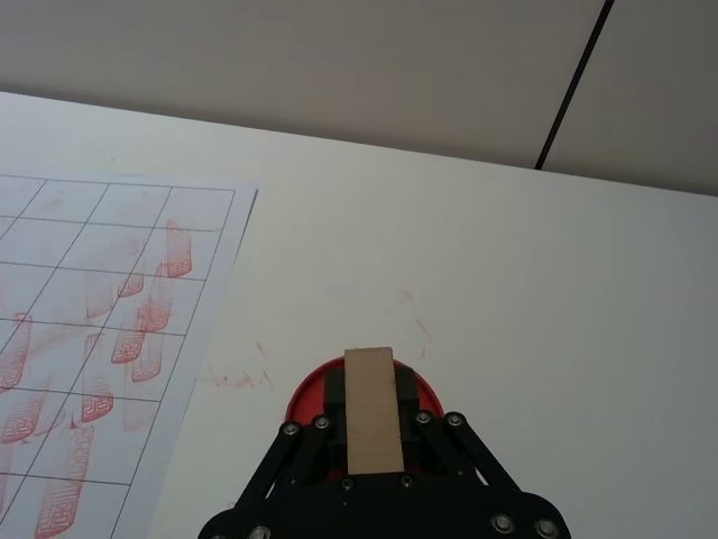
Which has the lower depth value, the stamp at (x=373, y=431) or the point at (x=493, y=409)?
The stamp at (x=373, y=431).
